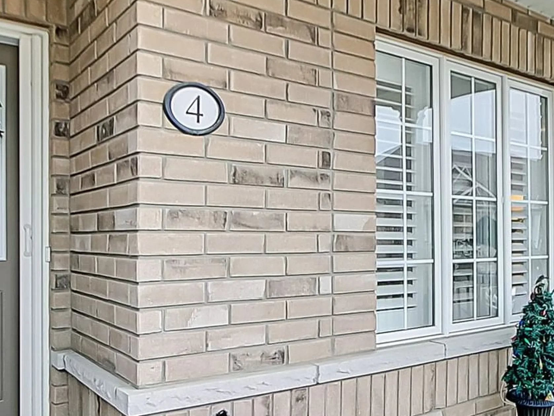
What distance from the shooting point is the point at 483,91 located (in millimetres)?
3613

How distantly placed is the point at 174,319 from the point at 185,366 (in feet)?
0.60

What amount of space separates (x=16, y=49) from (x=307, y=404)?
6.94 ft

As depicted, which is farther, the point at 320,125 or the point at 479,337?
the point at 479,337

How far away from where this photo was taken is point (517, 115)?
12.4ft

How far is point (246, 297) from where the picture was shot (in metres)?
2.46

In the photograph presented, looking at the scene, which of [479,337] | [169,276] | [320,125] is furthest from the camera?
[479,337]

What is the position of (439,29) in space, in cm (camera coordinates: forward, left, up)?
(327, -86, 92)

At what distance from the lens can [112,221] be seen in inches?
99.4

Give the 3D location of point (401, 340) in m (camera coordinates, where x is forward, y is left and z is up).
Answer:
(3.06, -0.64, -0.68)

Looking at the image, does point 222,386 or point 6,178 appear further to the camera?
point 6,178

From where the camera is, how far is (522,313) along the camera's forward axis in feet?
11.2

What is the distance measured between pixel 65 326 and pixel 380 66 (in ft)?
6.52

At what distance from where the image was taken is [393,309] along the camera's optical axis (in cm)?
308

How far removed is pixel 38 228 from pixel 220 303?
3.70ft

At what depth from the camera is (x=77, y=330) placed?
9.58 feet

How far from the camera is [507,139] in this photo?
12.1 ft

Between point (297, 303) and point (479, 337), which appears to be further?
point (479, 337)

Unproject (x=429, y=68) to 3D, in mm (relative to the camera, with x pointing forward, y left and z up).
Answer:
(3355, -830, 740)

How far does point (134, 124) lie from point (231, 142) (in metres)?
0.36

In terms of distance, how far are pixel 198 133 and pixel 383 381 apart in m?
1.41

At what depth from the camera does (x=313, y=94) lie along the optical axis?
274 cm

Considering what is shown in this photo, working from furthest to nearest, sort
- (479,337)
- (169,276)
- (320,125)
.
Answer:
(479,337) > (320,125) > (169,276)
